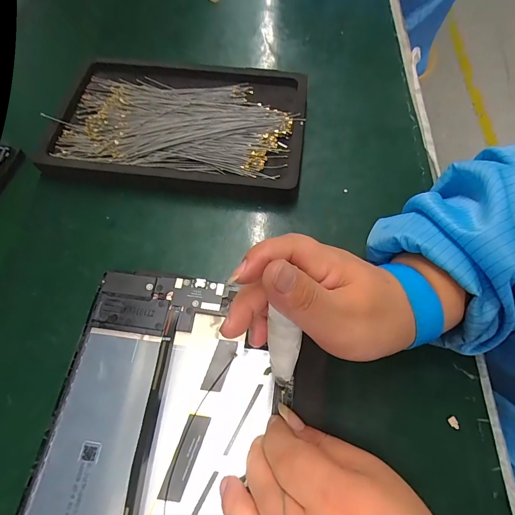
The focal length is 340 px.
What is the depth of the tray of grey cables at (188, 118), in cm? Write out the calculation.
Opposite edges: (40, 114), (303, 128)
Actual span ≈ 26.7 cm
Apparent span = sqrt((303 - 40)^2 + (128 - 114)^2) = 263 px
Distance = focal length * actual span / apparent span = 340 * 26.7 / 263 = 34.5 cm
